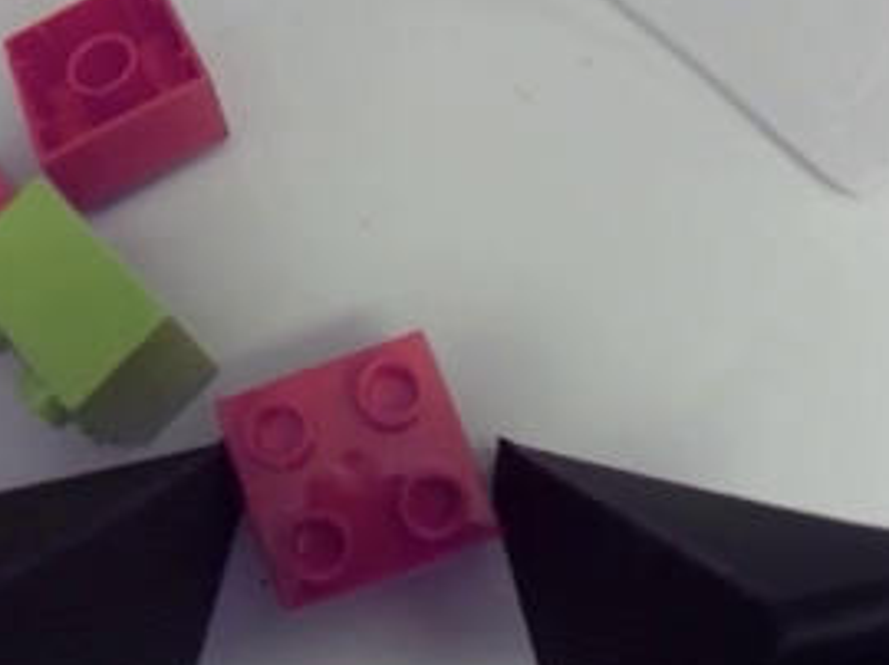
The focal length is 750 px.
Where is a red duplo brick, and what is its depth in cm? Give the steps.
Pixel: (347, 436)
Edge pixels: (249, 508), (463, 432)
Span in pixels = √((463 - 249)² + (508 - 432)²) = 227 px
Physical span ≈ 3.5 cm
Depth = focal length · physical span / span in pixels = 750 · 3.5 / 227 = 11.6 cm
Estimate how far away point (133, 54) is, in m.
0.122
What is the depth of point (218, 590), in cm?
10.2
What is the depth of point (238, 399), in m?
0.112
